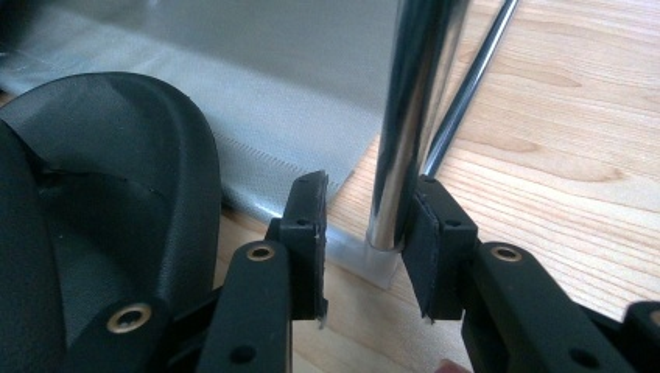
Distance from the spot at pixel <179, 36> to the spot at pixel <635, 216>?
A: 33.9 in
B: 10.3 in
C: 5.6 in
D: 18.7 in
Answer: B
Distance from the spot at pixel <133, 145> to the spot at pixel <301, 345>?
A: 3.7 in
B: 7.6 in
C: 15.5 in
D: 31.6 in
Answer: A
Distance from the spot at pixel <59, 111> to the spot at pixel <607, 125>?
A: 17.2 in
B: 10.0 in
Answer: B
How far is the spot at pixel <288, 118> from where the picture was taken?
A: 3.2 in
B: 13.9 in
C: 1.6 in
D: 6.7 in
Answer: D
Tell me the distance from the viewpoint to the spot at pixel <607, 125>.
A: 6.3 in
B: 9.9 in
Answer: A
Is the camera closer to the spot at pixel <179, 36> than to the spot at pixel <59, 111>?
A: No
B: Yes
Answer: A
does the camera sit more than 10 in from the spot at pixel <133, 145>
A: No
B: Yes
Answer: A
